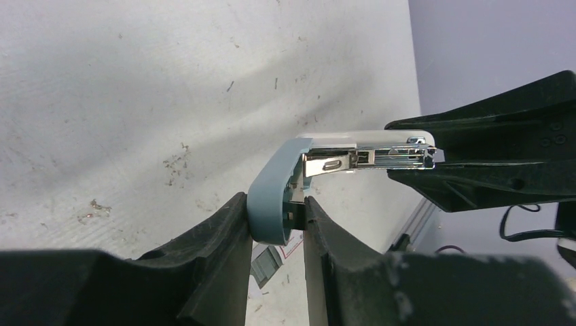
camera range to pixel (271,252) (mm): 324
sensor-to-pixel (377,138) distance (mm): 214
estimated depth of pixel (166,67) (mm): 237
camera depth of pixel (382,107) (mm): 495
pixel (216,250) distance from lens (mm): 78
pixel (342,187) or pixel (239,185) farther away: pixel (342,187)
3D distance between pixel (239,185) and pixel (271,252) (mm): 86
